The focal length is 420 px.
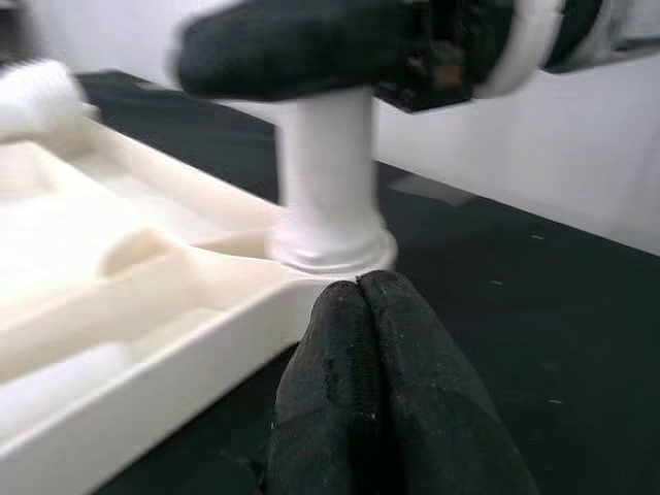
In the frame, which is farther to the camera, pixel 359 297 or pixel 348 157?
pixel 348 157

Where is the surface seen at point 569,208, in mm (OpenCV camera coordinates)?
(198, -34, 350)

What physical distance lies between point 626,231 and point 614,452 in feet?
0.694

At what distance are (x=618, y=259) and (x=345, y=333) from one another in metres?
0.298

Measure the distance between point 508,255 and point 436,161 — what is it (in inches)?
6.12

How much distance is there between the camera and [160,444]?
0.565ft

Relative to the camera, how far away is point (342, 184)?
0.631 feet

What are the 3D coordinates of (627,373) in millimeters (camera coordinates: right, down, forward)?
(146, 61, 209)

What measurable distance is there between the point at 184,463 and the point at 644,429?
0.194m

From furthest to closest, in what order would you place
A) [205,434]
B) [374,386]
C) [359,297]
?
1. [205,434]
2. [359,297]
3. [374,386]

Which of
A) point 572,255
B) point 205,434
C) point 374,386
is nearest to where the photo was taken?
point 374,386

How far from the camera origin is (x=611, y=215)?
330 millimetres

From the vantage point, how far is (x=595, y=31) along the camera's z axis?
0.158 metres

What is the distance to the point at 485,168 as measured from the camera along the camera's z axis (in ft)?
1.272

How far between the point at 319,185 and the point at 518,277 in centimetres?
15.8

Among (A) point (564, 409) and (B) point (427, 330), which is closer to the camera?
(B) point (427, 330)

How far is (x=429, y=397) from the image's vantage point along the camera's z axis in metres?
0.059

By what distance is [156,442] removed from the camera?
0.173 metres

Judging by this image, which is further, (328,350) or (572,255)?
(572,255)

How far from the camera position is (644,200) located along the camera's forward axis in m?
0.312

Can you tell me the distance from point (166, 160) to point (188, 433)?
0.245 metres

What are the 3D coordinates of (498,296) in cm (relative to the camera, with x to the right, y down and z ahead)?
(10.2, 2.9, 25.8)

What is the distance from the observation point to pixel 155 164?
35.4 centimetres
